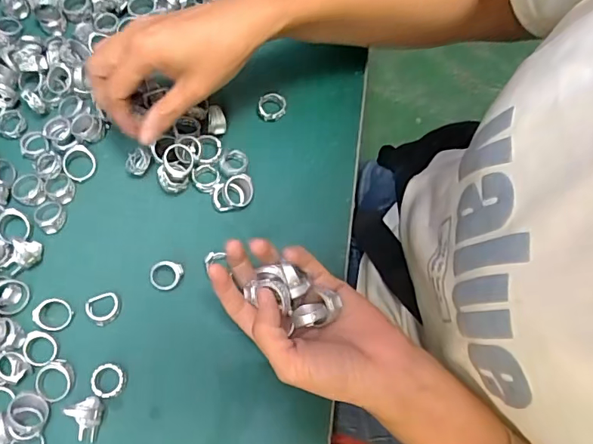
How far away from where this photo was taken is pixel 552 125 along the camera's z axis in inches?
9.75

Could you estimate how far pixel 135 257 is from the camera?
0.351 meters

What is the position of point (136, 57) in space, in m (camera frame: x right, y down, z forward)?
(-0.103, -0.105, 0.298)

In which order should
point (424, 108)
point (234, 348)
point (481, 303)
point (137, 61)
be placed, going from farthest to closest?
point (424, 108)
point (234, 348)
point (137, 61)
point (481, 303)

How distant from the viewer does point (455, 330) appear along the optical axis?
0.289 m

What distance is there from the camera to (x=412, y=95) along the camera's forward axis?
131.4 cm

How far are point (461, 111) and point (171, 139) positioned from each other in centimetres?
114.4

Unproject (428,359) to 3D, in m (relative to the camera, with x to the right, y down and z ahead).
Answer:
(0.082, 0.087, 0.298)

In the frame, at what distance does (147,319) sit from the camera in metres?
0.334

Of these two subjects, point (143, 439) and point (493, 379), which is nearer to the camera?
point (493, 379)

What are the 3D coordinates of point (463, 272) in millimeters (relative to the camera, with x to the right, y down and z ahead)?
(94, 29, 276)

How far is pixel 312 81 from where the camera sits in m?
0.418

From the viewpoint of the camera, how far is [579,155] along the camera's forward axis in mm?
232

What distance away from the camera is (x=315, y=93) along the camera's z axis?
1.378 ft

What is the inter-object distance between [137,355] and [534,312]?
25.1 centimetres

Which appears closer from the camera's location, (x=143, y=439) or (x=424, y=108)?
(x=143, y=439)

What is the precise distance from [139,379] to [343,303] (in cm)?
15.3

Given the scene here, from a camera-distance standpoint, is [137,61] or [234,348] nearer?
[137,61]

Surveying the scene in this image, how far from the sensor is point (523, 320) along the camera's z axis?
23.1 cm

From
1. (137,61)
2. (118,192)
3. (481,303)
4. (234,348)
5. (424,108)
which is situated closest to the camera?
(481,303)

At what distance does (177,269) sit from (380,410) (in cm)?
16.8

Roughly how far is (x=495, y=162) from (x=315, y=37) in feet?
0.559

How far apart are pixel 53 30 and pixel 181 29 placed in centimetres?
19.0
